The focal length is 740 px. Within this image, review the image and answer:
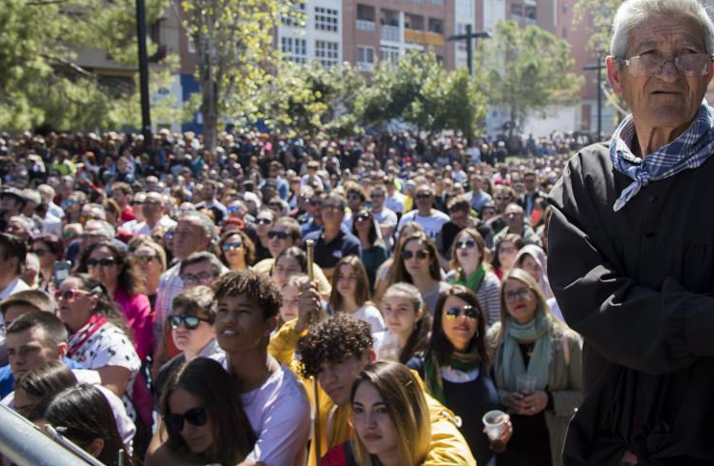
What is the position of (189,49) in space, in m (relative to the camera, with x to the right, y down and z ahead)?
(-9.02, -9.90, 39.71)

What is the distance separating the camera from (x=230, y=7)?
19.4 meters

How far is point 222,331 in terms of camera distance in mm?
3733

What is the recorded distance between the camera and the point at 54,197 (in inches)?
523

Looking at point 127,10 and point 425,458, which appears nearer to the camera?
point 425,458

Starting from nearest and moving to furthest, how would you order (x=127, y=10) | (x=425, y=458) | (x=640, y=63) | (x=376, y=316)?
(x=640, y=63)
(x=425, y=458)
(x=376, y=316)
(x=127, y=10)

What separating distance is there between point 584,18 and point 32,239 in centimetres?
7302

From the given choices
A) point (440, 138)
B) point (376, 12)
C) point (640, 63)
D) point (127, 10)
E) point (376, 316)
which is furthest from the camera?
point (376, 12)

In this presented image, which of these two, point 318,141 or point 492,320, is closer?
point 492,320

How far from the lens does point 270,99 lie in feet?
74.6

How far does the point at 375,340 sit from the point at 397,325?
7.0 inches

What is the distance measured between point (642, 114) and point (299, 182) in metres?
13.0

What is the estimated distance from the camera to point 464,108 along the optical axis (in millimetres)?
34935

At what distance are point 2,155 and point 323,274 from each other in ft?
49.2

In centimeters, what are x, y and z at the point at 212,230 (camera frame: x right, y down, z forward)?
(-134, -3, 692)

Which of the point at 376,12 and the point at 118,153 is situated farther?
the point at 376,12

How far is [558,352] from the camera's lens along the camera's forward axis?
4.44 meters

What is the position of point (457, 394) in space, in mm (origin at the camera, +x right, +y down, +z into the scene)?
(598, 958, 4402)

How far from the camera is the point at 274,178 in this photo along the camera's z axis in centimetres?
1625

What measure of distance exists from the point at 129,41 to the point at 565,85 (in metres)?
39.6

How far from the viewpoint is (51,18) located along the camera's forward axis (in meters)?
14.3

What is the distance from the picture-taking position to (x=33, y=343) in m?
3.90

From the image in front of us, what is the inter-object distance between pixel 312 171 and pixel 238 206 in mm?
5655
